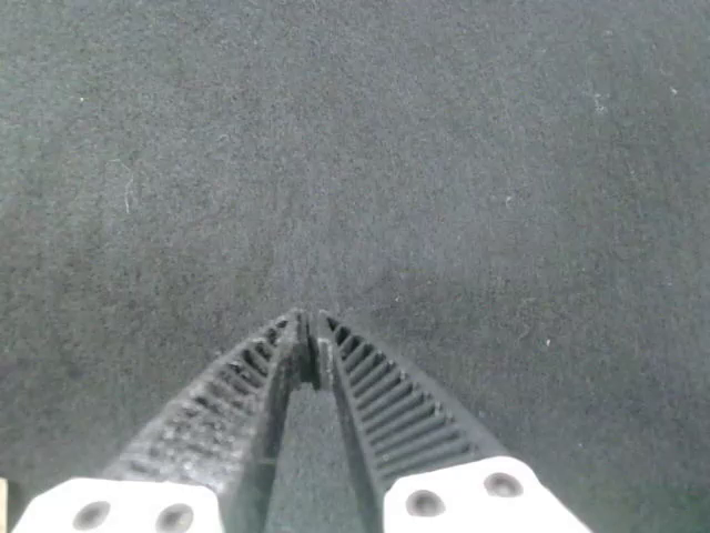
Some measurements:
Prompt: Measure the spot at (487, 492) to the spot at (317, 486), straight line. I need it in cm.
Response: about 8 cm

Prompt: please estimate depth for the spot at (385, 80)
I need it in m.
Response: about 0.17 m

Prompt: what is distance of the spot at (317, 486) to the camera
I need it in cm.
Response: about 15 cm

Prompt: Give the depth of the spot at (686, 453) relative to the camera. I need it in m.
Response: about 0.15 m

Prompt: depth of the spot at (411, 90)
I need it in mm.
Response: about 173 mm

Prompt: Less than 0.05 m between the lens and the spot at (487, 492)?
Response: no

